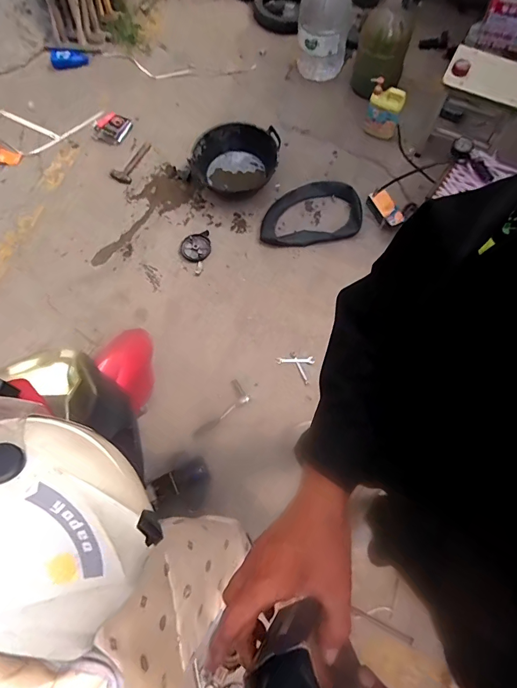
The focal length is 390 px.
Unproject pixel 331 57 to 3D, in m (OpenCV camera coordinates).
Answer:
(0.336, -1.312, 1.787)

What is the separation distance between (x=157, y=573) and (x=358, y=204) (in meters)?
1.480

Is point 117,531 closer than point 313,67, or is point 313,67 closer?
point 117,531

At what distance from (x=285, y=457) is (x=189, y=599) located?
57.8cm

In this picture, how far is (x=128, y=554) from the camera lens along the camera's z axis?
16.29 inches

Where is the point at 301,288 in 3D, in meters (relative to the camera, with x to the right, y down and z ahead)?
(0.168, -0.218, 1.530)

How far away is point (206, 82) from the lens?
1.917m

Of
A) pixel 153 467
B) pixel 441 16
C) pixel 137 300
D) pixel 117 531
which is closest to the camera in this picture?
pixel 117 531

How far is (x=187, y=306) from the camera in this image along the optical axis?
1511mm

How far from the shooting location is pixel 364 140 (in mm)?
1776

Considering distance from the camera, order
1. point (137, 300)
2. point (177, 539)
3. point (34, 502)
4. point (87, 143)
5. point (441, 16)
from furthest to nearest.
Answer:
point (441, 16) > point (87, 143) > point (137, 300) > point (177, 539) > point (34, 502)

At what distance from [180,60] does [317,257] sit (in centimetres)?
130.4

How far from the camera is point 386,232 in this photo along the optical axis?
1529 mm

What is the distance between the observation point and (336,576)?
31.4cm

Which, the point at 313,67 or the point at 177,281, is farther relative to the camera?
the point at 313,67

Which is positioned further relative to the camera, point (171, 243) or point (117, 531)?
point (171, 243)

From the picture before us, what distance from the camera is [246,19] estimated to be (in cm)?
198.1

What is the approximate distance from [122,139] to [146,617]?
1888mm

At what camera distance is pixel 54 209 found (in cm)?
170.0

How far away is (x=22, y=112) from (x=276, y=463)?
2.064 meters

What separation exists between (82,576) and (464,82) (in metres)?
1.786

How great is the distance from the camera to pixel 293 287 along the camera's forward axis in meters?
1.532

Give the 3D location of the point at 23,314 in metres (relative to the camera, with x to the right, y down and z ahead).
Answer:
(-0.935, -0.116, 1.552)
